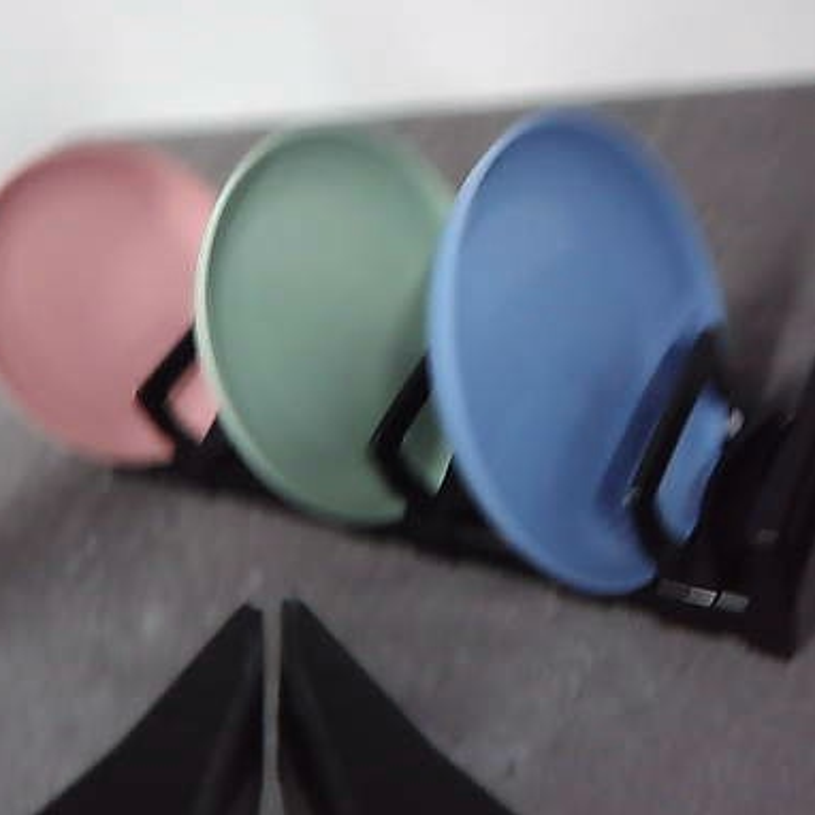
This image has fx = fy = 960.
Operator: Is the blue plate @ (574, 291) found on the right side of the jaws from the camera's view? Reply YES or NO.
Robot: YES
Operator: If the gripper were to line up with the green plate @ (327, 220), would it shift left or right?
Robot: Right!
